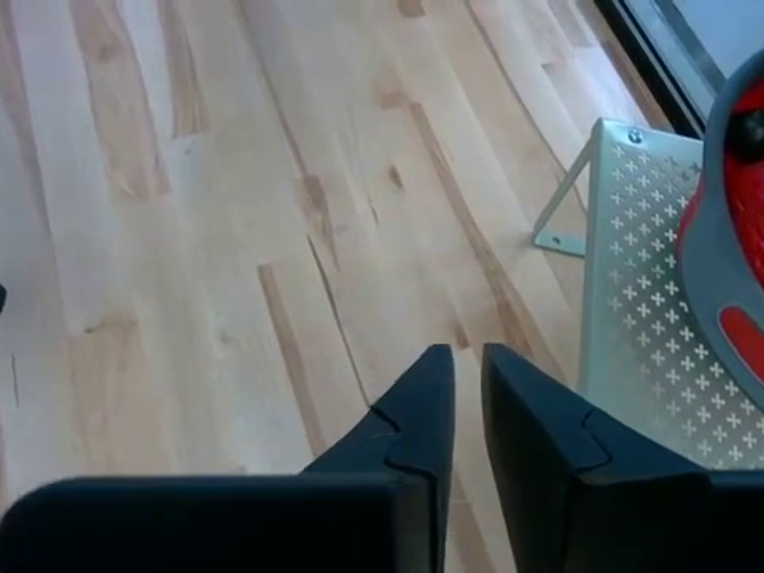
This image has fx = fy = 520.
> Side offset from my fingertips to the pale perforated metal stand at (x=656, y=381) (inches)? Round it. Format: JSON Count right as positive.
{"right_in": 4}
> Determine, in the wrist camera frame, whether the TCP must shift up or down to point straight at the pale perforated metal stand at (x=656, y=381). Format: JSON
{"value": "down"}
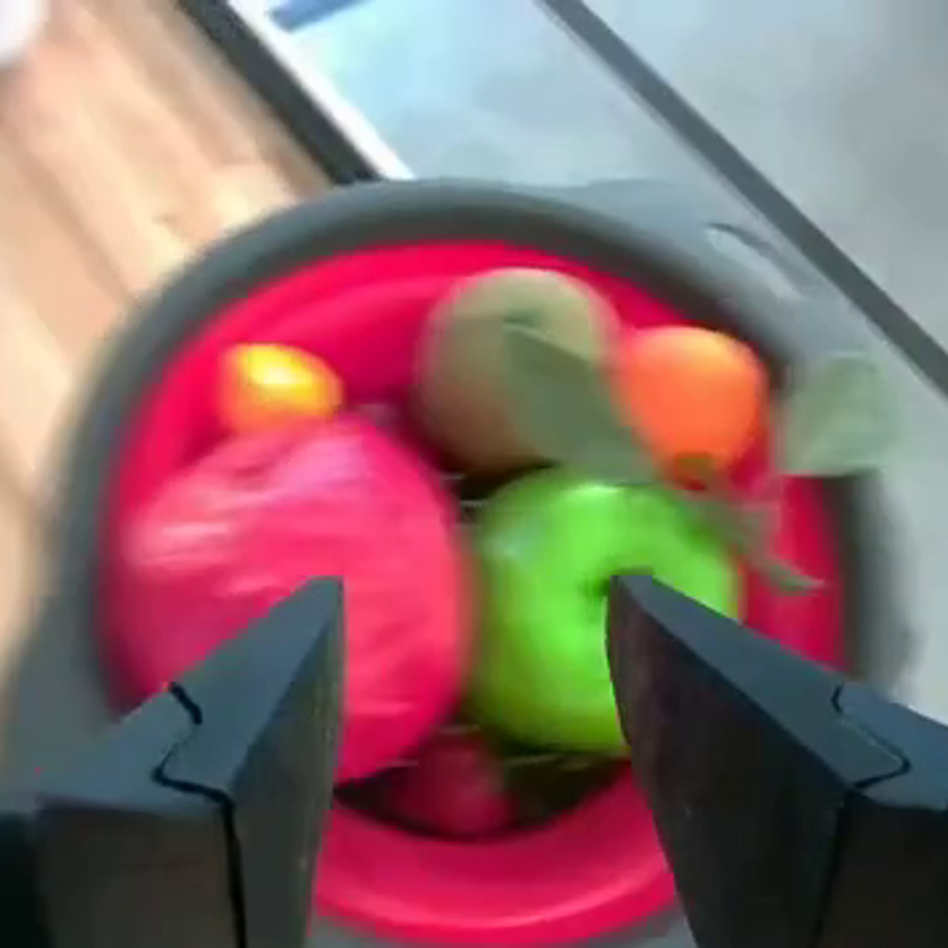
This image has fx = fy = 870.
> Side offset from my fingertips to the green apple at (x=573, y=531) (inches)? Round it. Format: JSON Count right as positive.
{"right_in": 1}
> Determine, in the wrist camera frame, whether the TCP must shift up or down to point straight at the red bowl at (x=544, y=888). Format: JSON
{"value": "down"}
